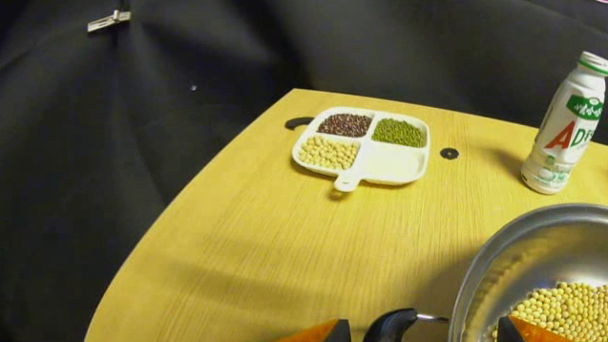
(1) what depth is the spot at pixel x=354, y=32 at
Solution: 20.8 inches
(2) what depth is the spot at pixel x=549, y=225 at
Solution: 6.5 inches
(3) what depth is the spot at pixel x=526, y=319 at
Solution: 6.4 inches
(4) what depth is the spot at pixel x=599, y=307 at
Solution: 5.7 inches
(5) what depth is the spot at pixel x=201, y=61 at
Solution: 24.6 inches
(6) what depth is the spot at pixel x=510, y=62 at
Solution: 18.8 inches
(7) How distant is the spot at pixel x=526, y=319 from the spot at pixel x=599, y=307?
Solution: 3.2 inches
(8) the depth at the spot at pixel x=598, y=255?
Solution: 6.3 inches
